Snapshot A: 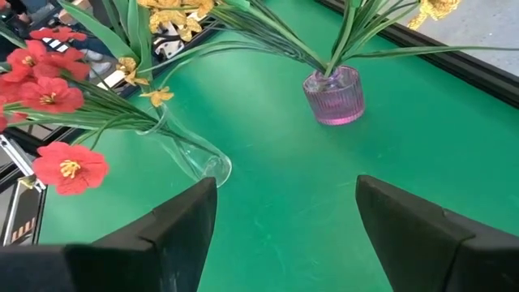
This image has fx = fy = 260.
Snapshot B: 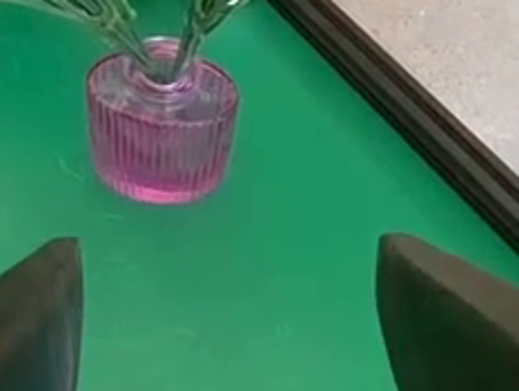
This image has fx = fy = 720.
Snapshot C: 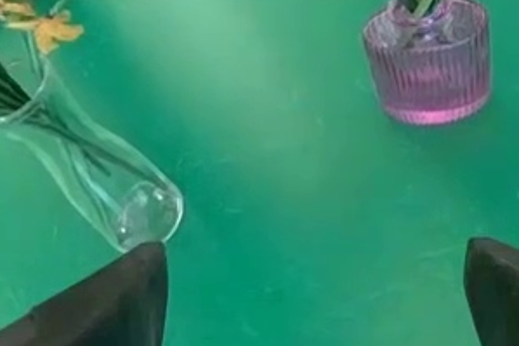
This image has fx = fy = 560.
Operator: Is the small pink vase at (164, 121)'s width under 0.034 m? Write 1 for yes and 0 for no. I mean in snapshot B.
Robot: 0
